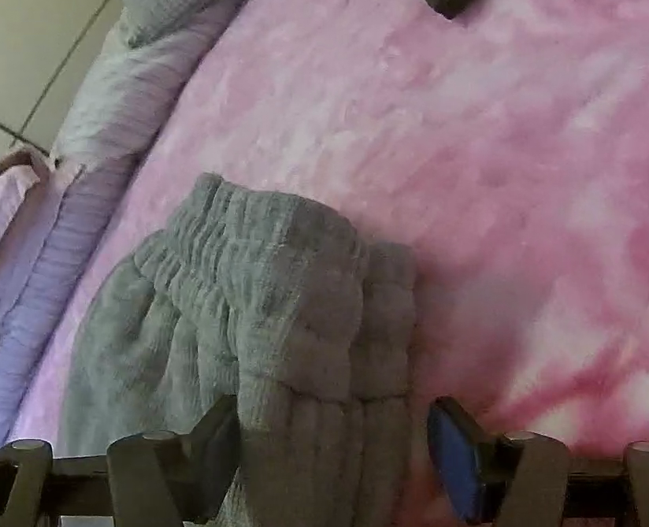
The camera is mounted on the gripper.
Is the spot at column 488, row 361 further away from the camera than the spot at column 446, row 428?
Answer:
yes
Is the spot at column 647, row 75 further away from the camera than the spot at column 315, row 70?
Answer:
no
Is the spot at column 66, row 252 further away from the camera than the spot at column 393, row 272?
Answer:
yes
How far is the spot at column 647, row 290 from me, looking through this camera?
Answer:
The image puts the spot at column 647, row 290 at a depth of 11.3 cm.
